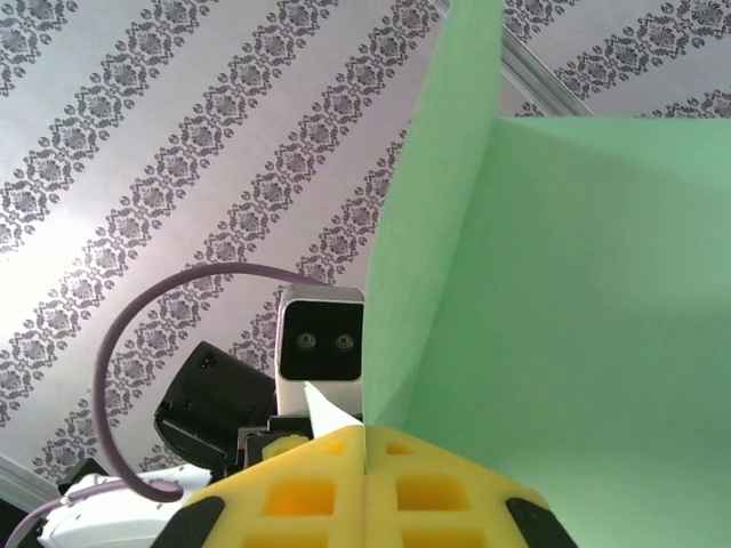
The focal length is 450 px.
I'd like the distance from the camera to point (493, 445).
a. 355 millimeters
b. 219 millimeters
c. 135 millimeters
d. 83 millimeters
c
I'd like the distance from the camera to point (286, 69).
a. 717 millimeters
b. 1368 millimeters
a
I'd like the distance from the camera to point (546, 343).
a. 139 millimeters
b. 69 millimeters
a
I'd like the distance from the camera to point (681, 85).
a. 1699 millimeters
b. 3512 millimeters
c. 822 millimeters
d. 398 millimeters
c
